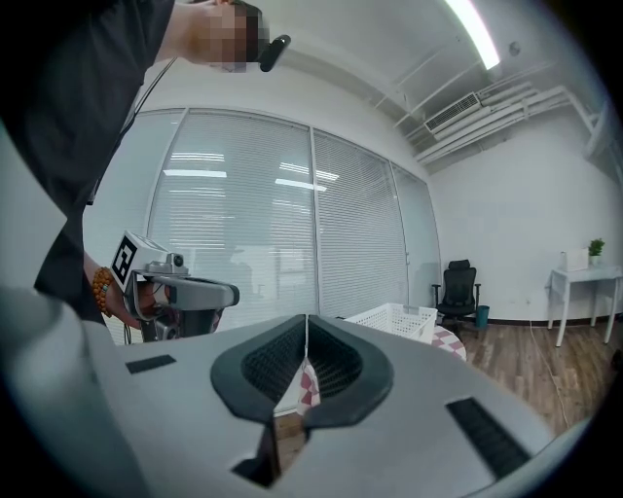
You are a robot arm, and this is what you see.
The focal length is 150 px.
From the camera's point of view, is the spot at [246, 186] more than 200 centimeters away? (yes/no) no
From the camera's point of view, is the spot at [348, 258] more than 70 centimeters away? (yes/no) yes
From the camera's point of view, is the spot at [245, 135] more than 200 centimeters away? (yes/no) no
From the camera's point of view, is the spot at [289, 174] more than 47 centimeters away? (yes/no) yes
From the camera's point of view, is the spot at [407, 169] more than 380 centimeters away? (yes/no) no
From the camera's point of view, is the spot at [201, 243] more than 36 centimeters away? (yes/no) yes
